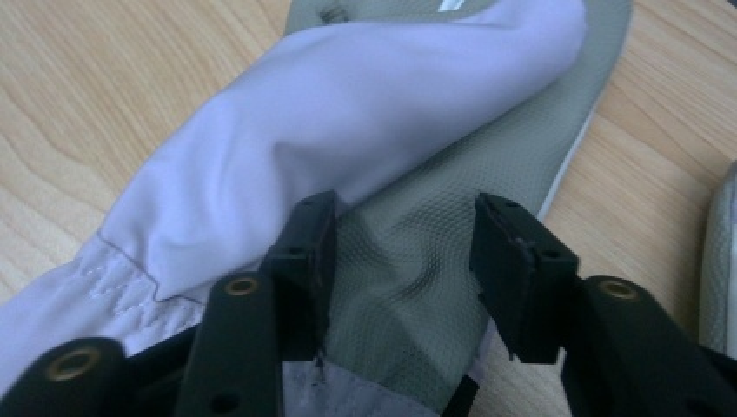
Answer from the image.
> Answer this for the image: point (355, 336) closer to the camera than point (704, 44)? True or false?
true
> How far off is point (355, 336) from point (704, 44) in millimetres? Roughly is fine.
185mm
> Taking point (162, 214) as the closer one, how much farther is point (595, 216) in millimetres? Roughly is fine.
42mm
